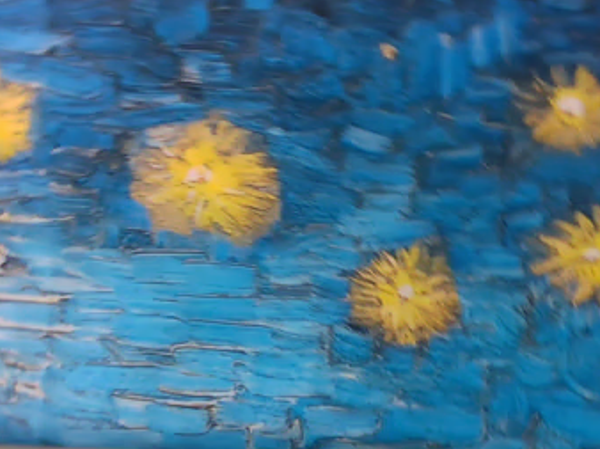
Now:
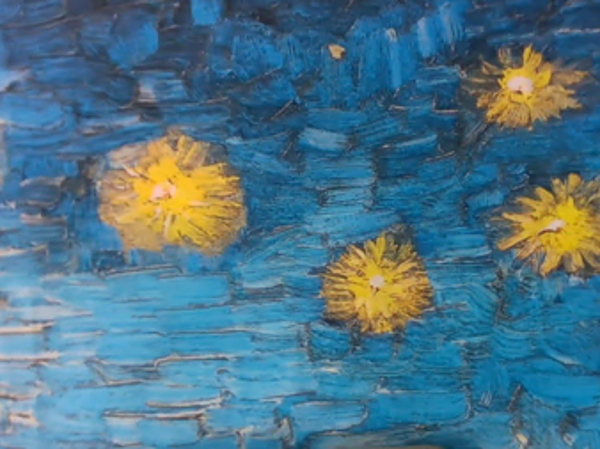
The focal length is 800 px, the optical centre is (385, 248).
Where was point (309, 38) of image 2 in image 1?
[362, 34]
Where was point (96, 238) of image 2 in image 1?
[125, 215]
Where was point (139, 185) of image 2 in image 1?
[174, 166]
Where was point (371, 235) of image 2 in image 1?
[405, 243]
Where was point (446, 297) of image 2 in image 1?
[474, 315]
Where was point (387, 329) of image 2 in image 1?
[411, 341]
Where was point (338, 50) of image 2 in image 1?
[390, 50]
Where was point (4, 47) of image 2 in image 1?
[47, 9]
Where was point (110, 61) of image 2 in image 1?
[156, 36]
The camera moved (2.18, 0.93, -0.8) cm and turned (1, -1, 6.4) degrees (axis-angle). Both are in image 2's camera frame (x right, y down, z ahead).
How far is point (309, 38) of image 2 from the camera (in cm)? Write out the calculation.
Match in image 1: (362, 34)
Lens distortion: small
Corrected for the turn = (362, 34) rotated by (-1, 1, -6.4) degrees = (353, 52)
Disparity in x = 353 − 309 = 44 px
Pixels from centre = 353 − 385 = -32 px
Depth = (focal length × move right − pixels from centre × move ahead) ÷ disparity = (800 × 2.18 − (-32) × (-0.8)) ÷ 44 = (1744 − 25.6) ÷ 44 = 1718.4 ÷ 44 = 39.1 cm
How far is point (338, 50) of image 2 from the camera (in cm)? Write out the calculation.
Match in image 1: (390, 50)
Lens distortion: small
Corrected for the turn = (390, 50) rotated by (-1, 1, -6.4) degrees = (383, 65)
Disparity in x = 383 − 338 = 45 px
Pixels from centre = 383 − 385 = -2 px
Depth = (focal length × move right − pixels from centre × move ahead) ÷ disparity = (800 × 2.18 − (-2) × (-0.8)) ÷ 45 = (1744 − 1.6) ÷ 45 = 1742.4 ÷ 45 = 38.7 cm
